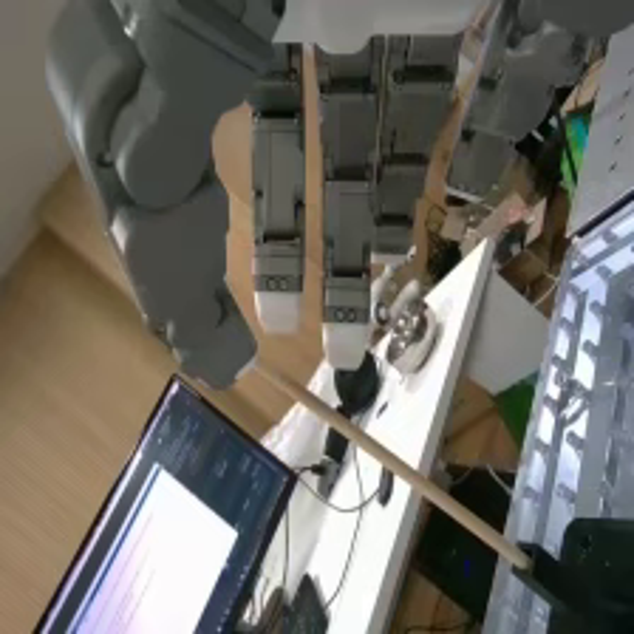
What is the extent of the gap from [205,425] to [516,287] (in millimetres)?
1763

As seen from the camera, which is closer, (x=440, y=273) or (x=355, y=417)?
(x=355, y=417)

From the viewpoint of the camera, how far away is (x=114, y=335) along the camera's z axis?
8.158ft

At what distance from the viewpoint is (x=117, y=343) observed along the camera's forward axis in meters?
2.479

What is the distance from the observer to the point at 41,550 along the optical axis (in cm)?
216.0

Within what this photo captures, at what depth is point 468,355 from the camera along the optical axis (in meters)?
0.642

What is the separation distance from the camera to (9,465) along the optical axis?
2.219 m

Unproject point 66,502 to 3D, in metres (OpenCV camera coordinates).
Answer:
(-1.480, 0.818, 2.234)

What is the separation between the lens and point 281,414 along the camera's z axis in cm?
239.1

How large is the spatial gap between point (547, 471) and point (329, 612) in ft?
1.486

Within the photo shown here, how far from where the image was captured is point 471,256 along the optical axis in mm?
714

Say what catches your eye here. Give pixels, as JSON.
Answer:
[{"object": "slanting chopstick", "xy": [423, 485]}]

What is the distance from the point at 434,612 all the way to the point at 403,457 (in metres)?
1.149

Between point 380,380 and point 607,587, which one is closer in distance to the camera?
point 607,587

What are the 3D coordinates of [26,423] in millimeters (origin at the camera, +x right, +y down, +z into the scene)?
(-1747, 481, 2282)

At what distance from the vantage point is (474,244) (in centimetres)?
229.6

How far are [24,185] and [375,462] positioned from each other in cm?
254.4

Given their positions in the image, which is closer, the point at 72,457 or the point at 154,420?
the point at 154,420
